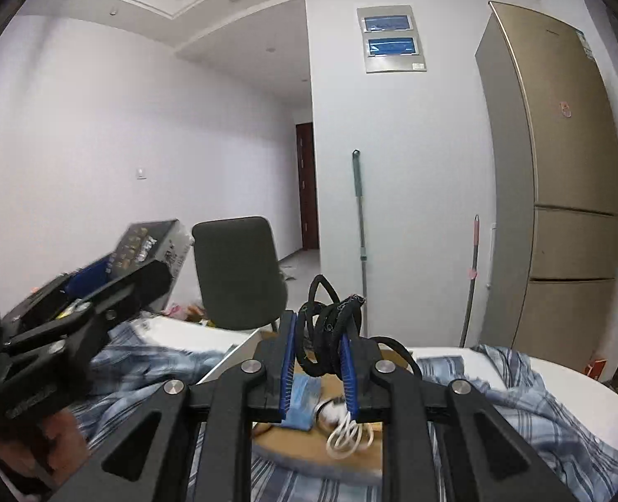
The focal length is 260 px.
> What depth does the camera see the spot at pixel <490, 369> at? (Unit: mm)
I'd estimate 285 millimeters.
> Give the range difference of the spot at pixel <368, 254> relative to the spot at pixel <260, 252>. (Unit: mm)
Around 259 millimeters, I think.
> How far is the spot at pixel <433, 116> from where the picture was taken? (Unit: mm)
Roughly 1043 millimeters.
> what is distance between the spot at pixel <468, 341> and the spot at pixel <368, 254>
(Unit: mm)
My estimate is 805 millimeters.
> If I'm looking through this camera, how far away is the spot at pixel <313, 249>? (Unit: mm)
Depth: 4316 millimeters.
